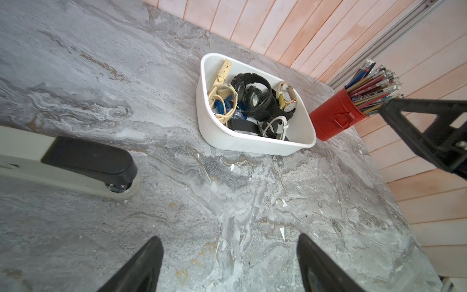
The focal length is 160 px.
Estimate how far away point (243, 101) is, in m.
0.330
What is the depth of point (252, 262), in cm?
22.7
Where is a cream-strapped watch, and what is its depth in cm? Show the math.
Location: (287, 105)
Edges: (280, 82), (291, 110)
Span in the image = sqrt((291 - 280)^2 + (110 - 82)^2) = 30 px
Real span ≈ 6.4 cm
Depth = focal length * real span / span in the image = 160 * 6.4 / 30 = 34.1 cm
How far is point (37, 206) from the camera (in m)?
0.154
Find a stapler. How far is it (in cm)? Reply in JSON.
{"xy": [80, 165], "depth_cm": 13.8}
